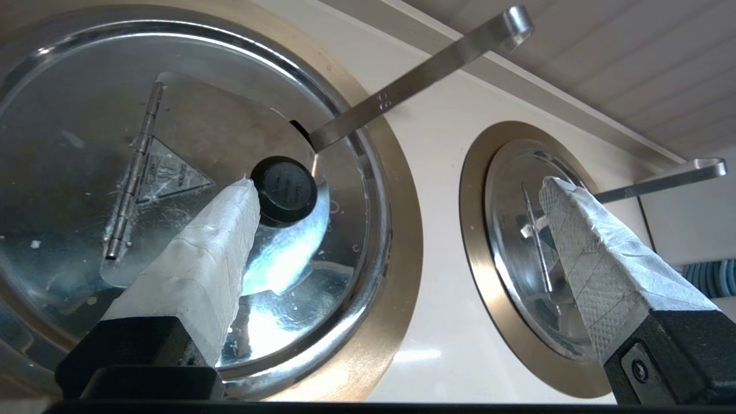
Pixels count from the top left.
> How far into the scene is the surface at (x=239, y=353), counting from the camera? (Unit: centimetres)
Roughly 20.0 cm.
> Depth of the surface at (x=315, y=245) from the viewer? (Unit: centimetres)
That's 24.9 cm.
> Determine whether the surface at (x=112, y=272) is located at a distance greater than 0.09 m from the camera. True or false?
True.
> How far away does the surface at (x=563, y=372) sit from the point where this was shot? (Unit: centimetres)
The surface at (x=563, y=372) sits about 34.2 cm away.
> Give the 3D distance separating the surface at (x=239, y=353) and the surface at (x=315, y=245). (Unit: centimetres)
Somewhere around 8.1 cm.
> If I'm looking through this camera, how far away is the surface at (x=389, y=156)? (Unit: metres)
It's about 0.320 m away.
